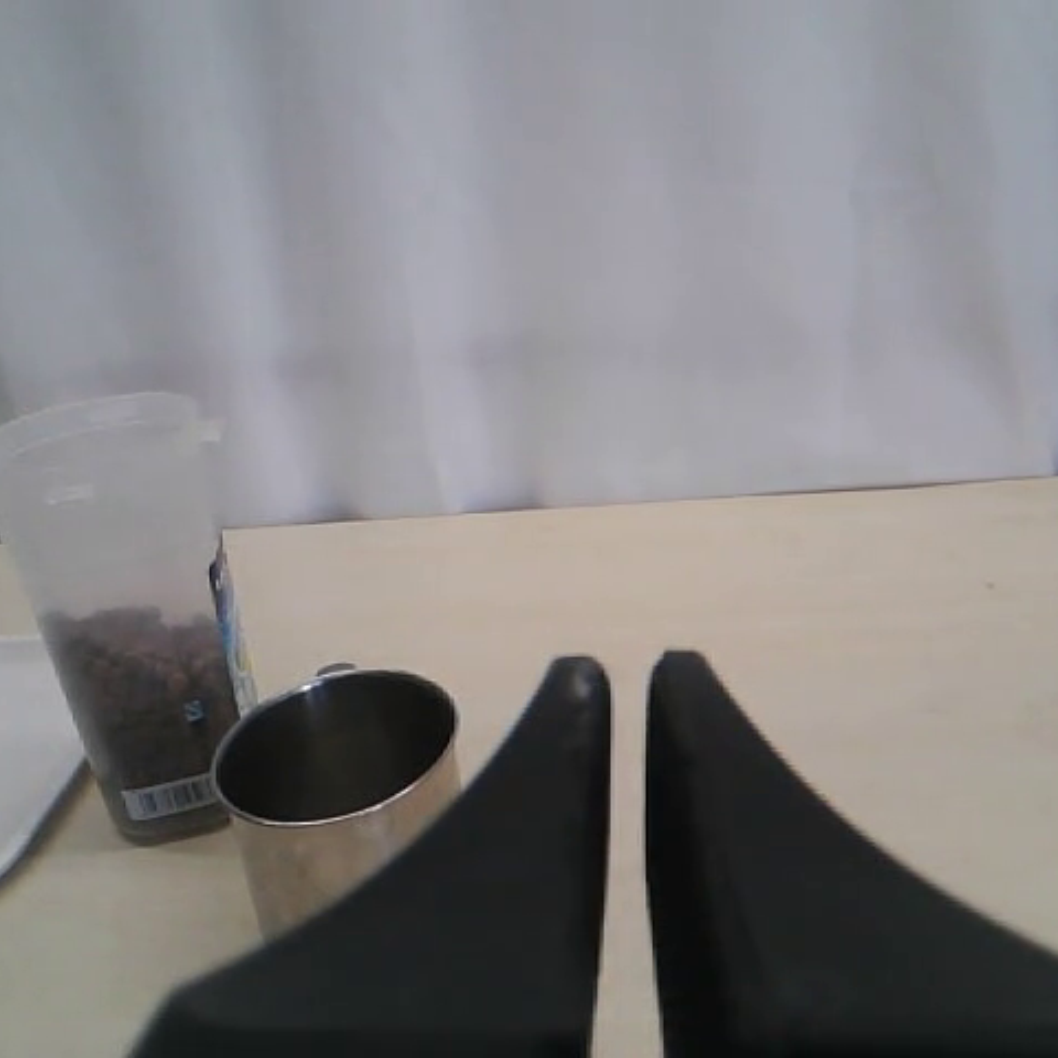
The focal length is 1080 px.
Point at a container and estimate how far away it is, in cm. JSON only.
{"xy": [95, 494], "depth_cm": 38.9}
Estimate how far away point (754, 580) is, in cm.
62.7
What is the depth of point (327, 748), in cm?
41.8
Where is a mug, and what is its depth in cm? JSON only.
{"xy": [331, 776], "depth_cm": 42.2}
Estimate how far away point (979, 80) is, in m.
0.602
